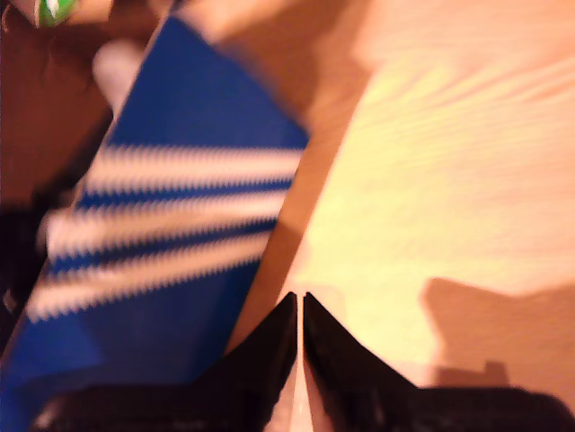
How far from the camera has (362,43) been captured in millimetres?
253

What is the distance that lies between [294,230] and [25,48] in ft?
0.71

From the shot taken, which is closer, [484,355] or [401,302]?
[484,355]

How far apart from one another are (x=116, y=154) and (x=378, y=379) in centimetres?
12.2

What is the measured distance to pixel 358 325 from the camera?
0.20m

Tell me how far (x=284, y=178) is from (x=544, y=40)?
0.14m

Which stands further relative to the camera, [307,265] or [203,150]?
[307,265]

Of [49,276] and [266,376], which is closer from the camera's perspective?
[266,376]

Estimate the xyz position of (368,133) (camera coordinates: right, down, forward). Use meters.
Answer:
(0.043, -0.046, 0.231)

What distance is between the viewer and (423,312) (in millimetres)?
186

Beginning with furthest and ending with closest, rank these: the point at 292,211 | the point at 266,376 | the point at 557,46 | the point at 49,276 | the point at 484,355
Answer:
the point at 292,211 → the point at 557,46 → the point at 484,355 → the point at 49,276 → the point at 266,376

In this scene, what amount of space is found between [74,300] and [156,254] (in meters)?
0.04

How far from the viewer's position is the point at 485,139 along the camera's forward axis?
0.639 feet

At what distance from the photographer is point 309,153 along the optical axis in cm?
25.0

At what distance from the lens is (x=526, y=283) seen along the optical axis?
168 millimetres

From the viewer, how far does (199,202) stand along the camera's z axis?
7.46 inches

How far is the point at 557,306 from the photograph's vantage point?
160 millimetres

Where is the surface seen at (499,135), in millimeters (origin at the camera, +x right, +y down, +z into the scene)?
(97, -38, 192)

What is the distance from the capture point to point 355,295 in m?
0.21

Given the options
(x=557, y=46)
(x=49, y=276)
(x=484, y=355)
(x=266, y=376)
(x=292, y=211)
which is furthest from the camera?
(x=292, y=211)

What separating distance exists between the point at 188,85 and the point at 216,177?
0.146 feet

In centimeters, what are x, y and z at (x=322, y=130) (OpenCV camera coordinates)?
(1.8, -5.3, 25.0)
